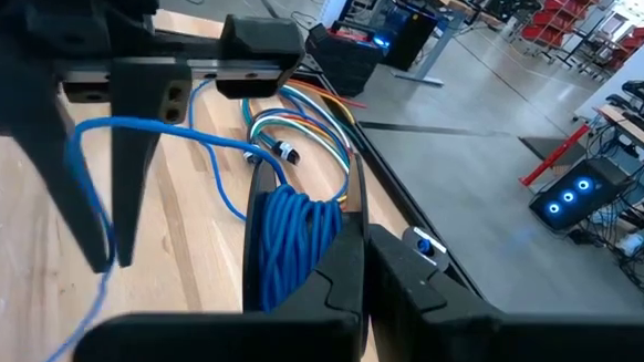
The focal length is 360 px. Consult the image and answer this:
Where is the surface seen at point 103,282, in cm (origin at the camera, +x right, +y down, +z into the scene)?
(-18.0, 8.4, 29.6)

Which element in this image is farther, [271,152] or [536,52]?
[536,52]

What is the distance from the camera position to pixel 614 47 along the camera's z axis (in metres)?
4.651

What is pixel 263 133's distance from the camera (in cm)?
49.9

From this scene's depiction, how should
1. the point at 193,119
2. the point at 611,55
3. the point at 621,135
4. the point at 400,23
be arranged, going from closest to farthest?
the point at 193,119
the point at 621,135
the point at 400,23
the point at 611,55

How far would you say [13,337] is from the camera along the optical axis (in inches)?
9.87

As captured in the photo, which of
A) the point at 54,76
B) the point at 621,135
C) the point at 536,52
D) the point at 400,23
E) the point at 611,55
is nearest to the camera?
the point at 54,76

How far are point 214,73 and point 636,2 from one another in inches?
241.90

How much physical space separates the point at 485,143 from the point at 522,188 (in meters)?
0.508

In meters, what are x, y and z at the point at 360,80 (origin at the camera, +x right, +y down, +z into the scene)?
(0.266, -0.700, 2.465)

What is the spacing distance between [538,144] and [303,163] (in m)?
3.713

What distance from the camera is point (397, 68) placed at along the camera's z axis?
10.970ft

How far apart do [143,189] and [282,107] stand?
1.434ft

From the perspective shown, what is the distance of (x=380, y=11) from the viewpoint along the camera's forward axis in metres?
3.306

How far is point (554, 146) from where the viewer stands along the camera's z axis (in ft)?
11.970

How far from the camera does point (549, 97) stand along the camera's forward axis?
4791mm

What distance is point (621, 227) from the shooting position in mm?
2717

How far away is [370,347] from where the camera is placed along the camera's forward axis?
35.4 centimetres

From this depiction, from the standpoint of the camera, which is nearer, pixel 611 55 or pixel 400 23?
pixel 400 23

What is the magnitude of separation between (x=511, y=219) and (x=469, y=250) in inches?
23.98

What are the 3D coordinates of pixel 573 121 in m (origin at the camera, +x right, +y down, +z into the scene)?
(3.247, -0.771, 4.469)

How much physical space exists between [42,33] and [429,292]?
0.493 feet

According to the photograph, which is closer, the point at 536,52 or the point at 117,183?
the point at 117,183
